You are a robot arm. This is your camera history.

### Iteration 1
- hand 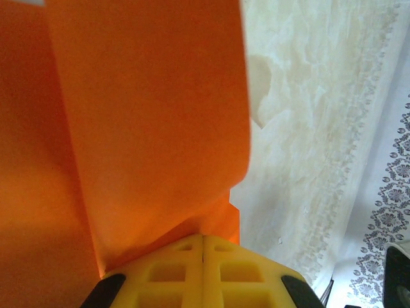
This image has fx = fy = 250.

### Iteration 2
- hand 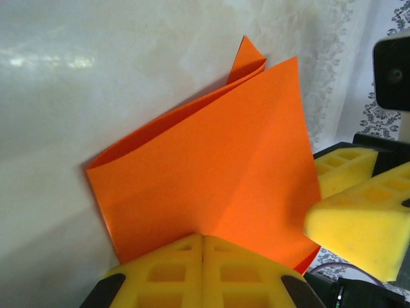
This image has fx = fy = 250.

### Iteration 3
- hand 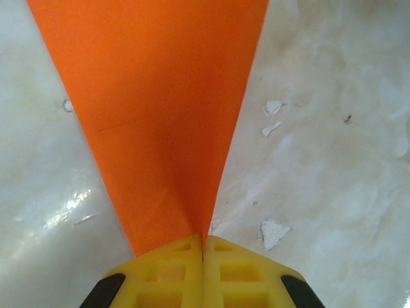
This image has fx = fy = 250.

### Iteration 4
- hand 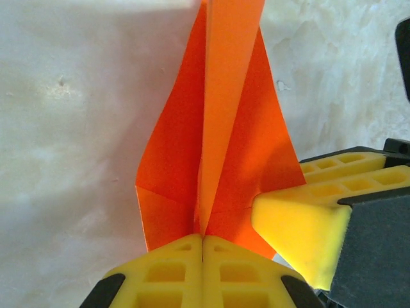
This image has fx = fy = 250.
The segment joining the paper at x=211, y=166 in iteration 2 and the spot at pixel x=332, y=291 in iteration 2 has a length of 387 millimetres.
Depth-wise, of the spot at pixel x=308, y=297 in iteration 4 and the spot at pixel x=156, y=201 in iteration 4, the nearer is the spot at pixel x=308, y=297 in iteration 4.
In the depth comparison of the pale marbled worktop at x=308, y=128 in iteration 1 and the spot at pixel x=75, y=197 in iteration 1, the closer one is the spot at pixel x=75, y=197 in iteration 1.
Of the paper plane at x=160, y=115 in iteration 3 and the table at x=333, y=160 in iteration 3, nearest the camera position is the paper plane.
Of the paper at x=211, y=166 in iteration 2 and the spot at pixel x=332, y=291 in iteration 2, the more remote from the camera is the spot at pixel x=332, y=291 in iteration 2.
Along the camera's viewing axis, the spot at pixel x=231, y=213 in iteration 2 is 102 millimetres out.
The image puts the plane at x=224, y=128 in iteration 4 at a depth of 85 millimetres.
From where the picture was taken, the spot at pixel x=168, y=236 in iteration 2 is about 79 millimetres away.
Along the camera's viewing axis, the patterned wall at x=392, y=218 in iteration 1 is 578 millimetres out.
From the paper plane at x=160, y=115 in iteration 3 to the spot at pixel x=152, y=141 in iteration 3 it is 10 millimetres.
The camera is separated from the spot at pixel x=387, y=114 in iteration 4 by 323 millimetres.
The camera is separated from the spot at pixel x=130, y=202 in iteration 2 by 64 millimetres.
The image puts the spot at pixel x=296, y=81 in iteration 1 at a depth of 135 millimetres.
